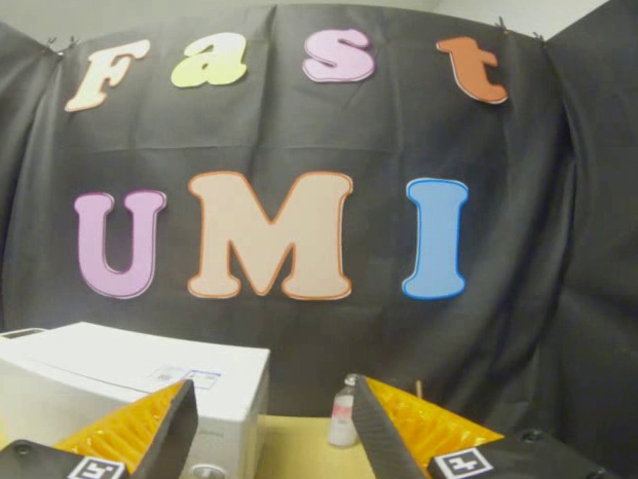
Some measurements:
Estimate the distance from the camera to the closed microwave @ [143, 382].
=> Roughly 0.338 m from the viewpoint.
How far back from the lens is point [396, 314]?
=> 0.671 m, roughly.
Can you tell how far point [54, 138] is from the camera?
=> Approximately 0.714 m.
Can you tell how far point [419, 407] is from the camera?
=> About 0.115 m from the camera.
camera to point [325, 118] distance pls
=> It's roughly 0.726 m from the lens.
